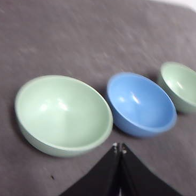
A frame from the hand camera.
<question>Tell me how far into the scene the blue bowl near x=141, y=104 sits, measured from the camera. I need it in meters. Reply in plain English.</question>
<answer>The blue bowl near x=141, y=104 sits 0.48 m from the camera.</answer>
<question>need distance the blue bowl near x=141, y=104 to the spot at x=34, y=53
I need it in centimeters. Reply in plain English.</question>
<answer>The distance of the blue bowl near x=141, y=104 from the spot at x=34, y=53 is about 24 cm.</answer>
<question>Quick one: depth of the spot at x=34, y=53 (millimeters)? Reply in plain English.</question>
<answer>The depth of the spot at x=34, y=53 is 498 mm.</answer>
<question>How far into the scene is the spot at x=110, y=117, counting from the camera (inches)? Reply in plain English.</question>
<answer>The z-distance from the camera to the spot at x=110, y=117 is 15 in.</answer>
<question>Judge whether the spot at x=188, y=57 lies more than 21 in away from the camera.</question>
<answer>Yes</answer>
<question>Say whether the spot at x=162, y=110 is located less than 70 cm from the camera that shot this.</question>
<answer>Yes</answer>
